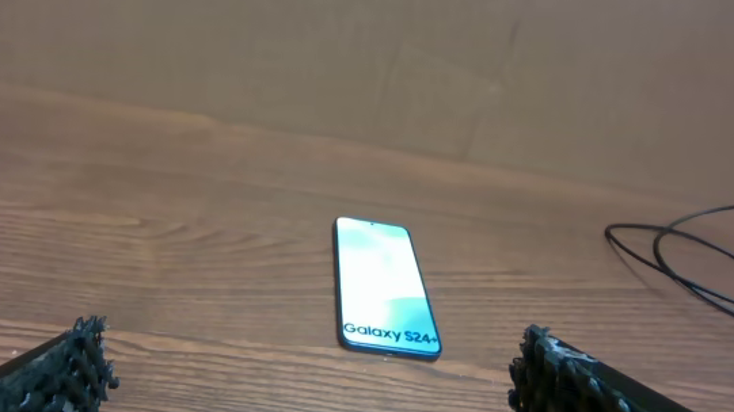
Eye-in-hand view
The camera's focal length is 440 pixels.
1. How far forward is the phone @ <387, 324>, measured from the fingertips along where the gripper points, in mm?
177 millimeters
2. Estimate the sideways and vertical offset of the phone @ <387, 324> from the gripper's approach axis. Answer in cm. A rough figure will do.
right by 5 centimeters, down by 15 centimeters
